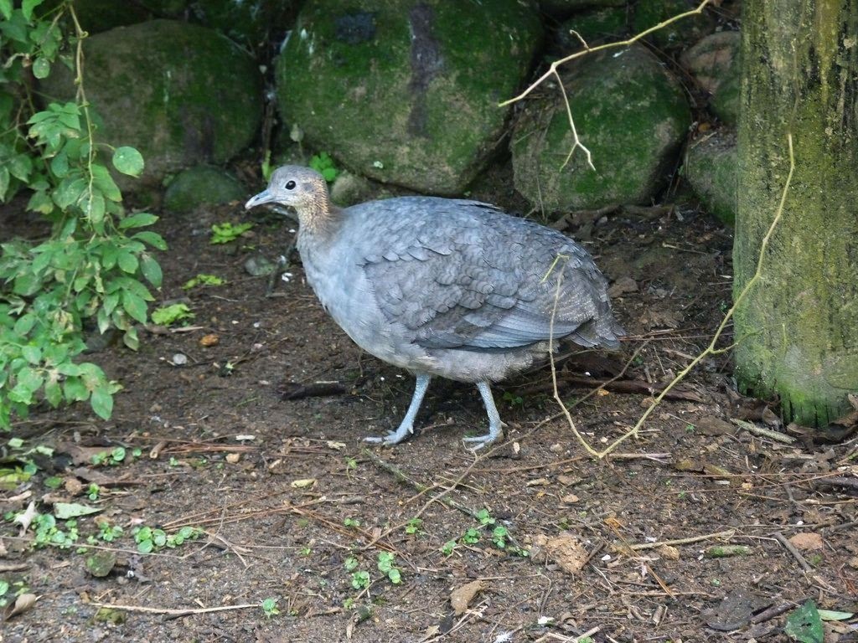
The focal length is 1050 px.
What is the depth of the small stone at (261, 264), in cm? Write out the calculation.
Opposite edges: (243, 265), (276, 265)
Actual span ≈ 21.5 cm
Span in the image = 276 − 243 = 33 px
Distance from the camera = focal length × actual span / span in the image = 1050 × 21.5 / 33 = 684.1 cm
